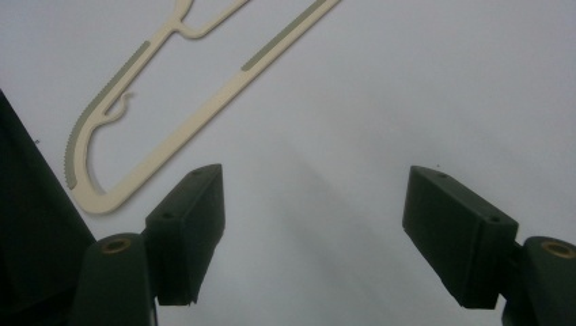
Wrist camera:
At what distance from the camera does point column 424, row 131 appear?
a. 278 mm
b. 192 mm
b

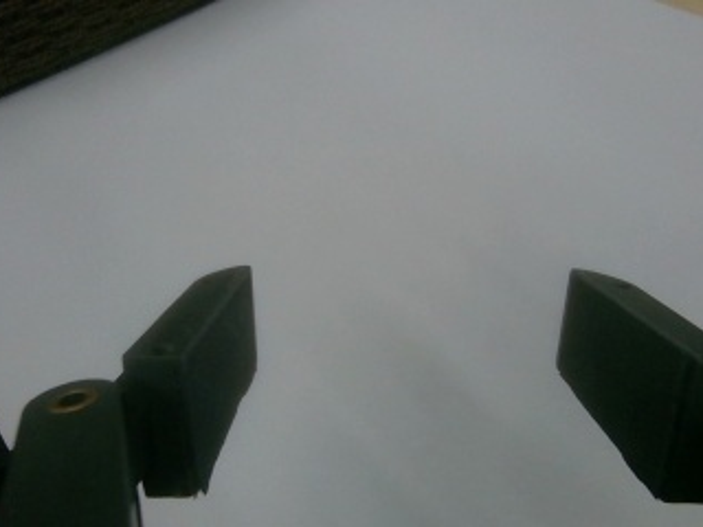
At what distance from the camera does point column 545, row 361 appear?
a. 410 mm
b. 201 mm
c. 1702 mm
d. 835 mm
b

